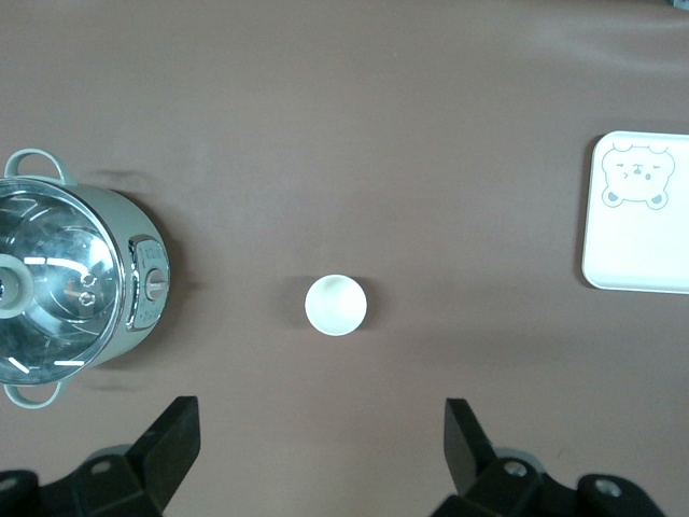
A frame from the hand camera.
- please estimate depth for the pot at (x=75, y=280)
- 54.3 cm
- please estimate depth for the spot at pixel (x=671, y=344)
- 60.4 cm
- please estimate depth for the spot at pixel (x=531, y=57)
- 58.4 cm
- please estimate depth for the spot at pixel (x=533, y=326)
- 60.7 cm
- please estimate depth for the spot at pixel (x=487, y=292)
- 60.5 cm
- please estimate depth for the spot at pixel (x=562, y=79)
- 58.5 cm
